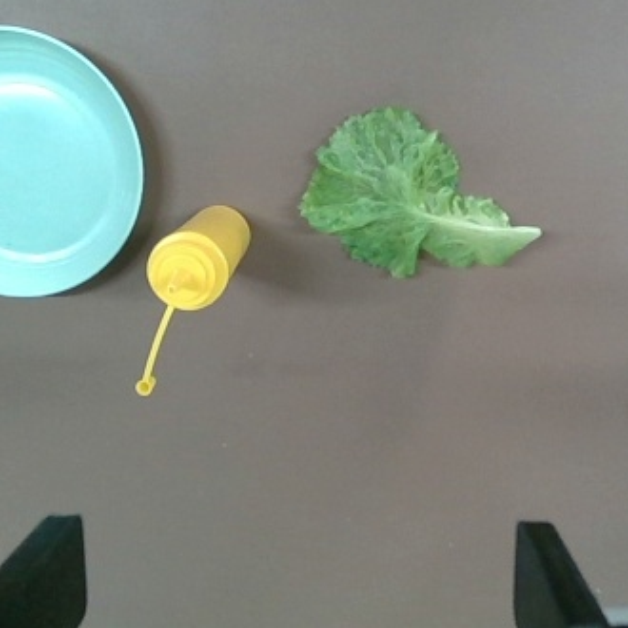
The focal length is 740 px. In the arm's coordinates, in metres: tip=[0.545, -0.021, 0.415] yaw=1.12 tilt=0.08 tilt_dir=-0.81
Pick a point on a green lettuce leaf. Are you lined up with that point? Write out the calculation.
Green lettuce leaf: at (381, 191)
Spot straight below the gripper: (351, 244)
Gap right in the picture ≈ 0.023 m
Gap up in the picture ≈ 0.041 m
Picture right, in the arm's axes = (cos(yaw), sin(yaw)) = (cos(1.12), sin(1.12)) = (0.436, 0.900)
Picture up, in the arm's axes = (-sin(yaw), cos(yaw)) = (-0.900, 0.436)
Move = gap right · picture right + gap up · picture up = 0.023 · (0.436, 0.900) + 0.041 · (-0.900, 0.436) = (-0.027, 0.039) m
New position = tip + move = (0.545, -0.021) + (-0.027, 0.039) = (0.518, 0.018) m
Length of the move = √((-0.027)² + 0.039²) = 0.047 m
Lined up (within 0.02 m)? 0.047 ≥ 0.02, so no
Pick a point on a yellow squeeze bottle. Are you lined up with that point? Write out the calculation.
Yellow squeeze bottle: at (191, 265)
Spot straight below the gripper: (351, 244)
Gap right in the picture ≈ -0.088 m
Gap up in the picture ≈ 0.012 m (measured in the arm's xy plane; from this camera angle, the point appears below the landing spot)
Picture right, in the arm's axes = (cos(yaw), sin(yaw)) = (cos(1.12), sin(1.12)) = (0.436, 0.900)
Picture up, in the arm's axes = (-sin(yaw), cos(yaw)) = (-0.900, 0.436)
Move = gap right · picture right + gap up · picture up = -0.088 · (0.436, 0.900) + 0.012 · (-0.900, 0.436) = (-0.049, -0.074) m
New position = tip + move = (0.545, -0.021) + (-0.049, -0.074) = (0.496, -0.095) m
Length of the move = √((-0.049)² + (-0.074)²) = 0.089 m
Lined up (within 0.02 m)? 0.089 ≥ 0.02, so no
